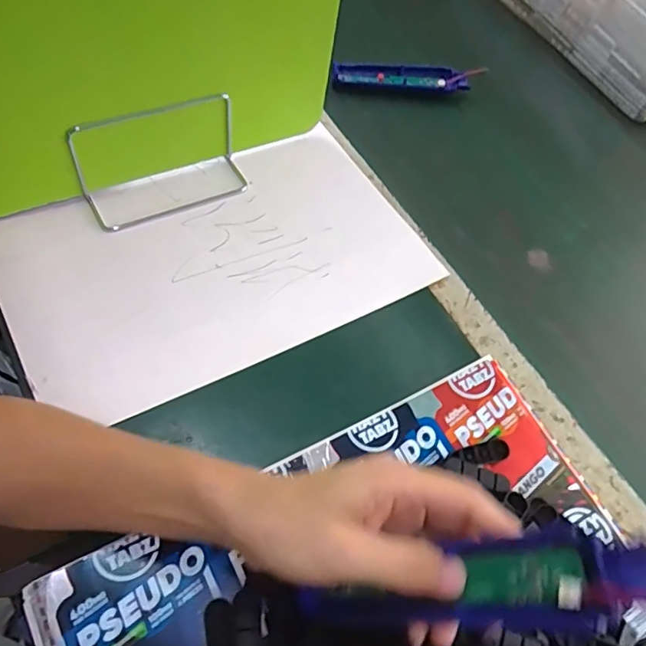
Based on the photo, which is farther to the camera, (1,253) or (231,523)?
(1,253)

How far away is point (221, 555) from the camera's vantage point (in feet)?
1.11

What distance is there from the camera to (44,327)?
420 mm

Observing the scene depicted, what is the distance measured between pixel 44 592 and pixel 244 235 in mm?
330

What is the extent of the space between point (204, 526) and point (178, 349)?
7.17 inches

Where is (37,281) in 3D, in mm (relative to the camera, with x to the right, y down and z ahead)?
(-240, -35, 441)

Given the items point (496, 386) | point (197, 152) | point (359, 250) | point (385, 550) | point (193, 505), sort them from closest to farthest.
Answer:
point (385, 550) → point (193, 505) → point (496, 386) → point (359, 250) → point (197, 152)

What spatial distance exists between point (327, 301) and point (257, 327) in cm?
7.0

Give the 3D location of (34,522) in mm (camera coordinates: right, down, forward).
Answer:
(-178, 123, 314)

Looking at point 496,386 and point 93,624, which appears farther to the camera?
point 496,386

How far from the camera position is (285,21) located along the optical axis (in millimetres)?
492

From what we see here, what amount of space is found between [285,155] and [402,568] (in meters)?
0.44

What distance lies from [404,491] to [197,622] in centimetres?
16.6

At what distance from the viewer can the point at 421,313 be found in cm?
49.1

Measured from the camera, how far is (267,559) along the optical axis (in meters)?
0.25

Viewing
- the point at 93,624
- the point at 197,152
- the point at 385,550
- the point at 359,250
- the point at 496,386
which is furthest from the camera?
the point at 197,152

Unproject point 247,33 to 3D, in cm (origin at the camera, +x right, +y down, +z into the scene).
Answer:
(-6.6, -25.2, 47.0)

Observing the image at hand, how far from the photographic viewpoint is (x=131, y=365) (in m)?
0.42

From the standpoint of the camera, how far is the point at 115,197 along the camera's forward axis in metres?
0.51

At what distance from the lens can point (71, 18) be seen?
0.32m

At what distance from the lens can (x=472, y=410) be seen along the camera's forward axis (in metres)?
0.42

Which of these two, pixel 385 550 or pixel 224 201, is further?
pixel 224 201

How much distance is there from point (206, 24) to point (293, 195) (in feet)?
0.56
